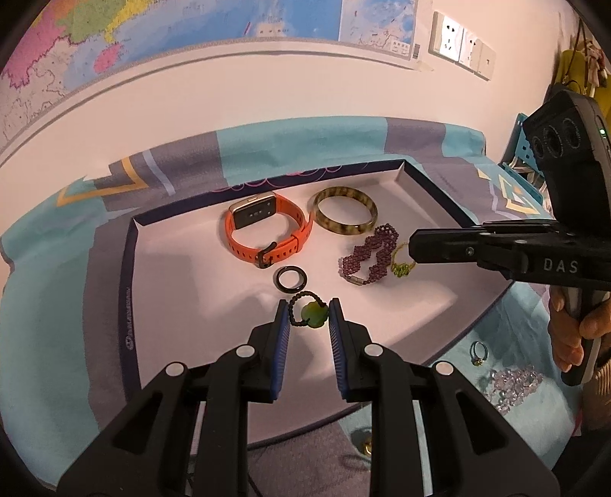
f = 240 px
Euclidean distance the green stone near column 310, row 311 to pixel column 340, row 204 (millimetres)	132
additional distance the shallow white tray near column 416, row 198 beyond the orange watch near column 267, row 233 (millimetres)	52
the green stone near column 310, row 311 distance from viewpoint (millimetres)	129
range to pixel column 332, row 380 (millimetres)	125
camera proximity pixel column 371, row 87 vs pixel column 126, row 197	pixel column 126, row 197
